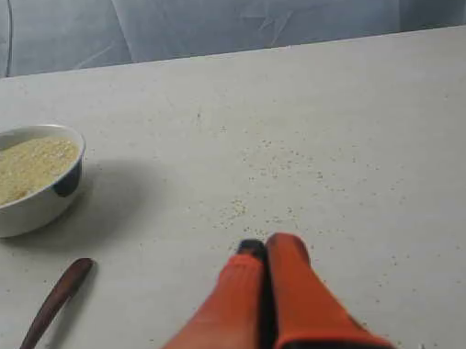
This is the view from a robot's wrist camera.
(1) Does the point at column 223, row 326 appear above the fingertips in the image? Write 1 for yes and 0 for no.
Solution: 0.
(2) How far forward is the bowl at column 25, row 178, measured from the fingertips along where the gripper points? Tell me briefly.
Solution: The bowl at column 25, row 178: 0.257 metres.
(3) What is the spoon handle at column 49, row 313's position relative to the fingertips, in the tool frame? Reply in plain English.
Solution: 0.146 metres to the left, 0.141 metres down and 0.156 metres forward, gripper frame.
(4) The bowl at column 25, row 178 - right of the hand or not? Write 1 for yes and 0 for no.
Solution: 0
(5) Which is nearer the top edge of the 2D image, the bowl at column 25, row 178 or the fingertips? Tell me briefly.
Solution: The bowl at column 25, row 178 is closer to the top edge than the fingertips.
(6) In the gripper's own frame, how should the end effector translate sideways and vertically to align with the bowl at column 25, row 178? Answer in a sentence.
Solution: The sideways and vertical offset from the gripper's axis to the bowl at column 25, row 178 is 0.200 metres to the left and 0.084 metres down.
